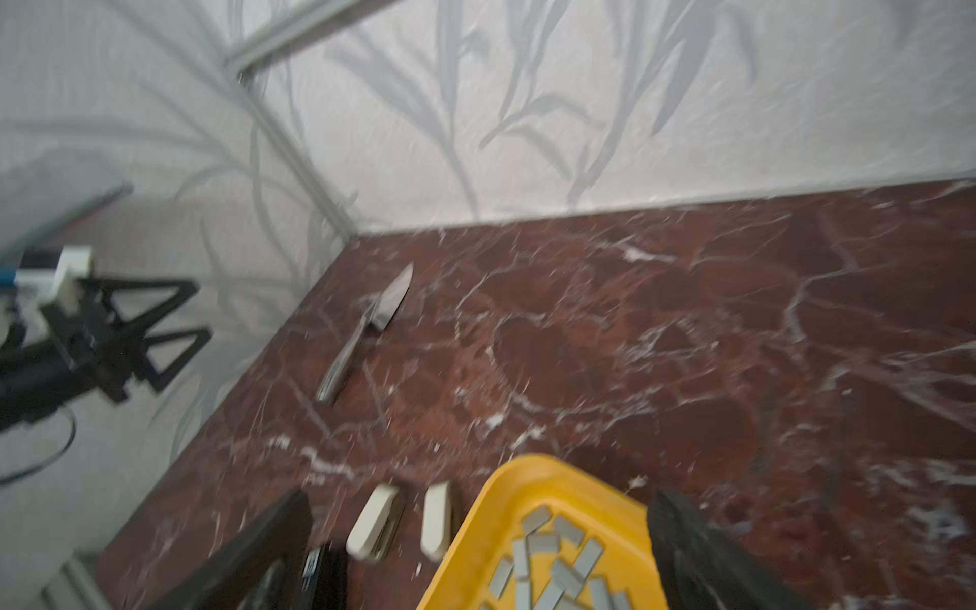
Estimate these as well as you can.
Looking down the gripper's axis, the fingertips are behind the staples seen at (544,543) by 12.5 centimetres.
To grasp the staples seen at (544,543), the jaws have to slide right.
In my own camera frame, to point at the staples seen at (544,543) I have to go down.
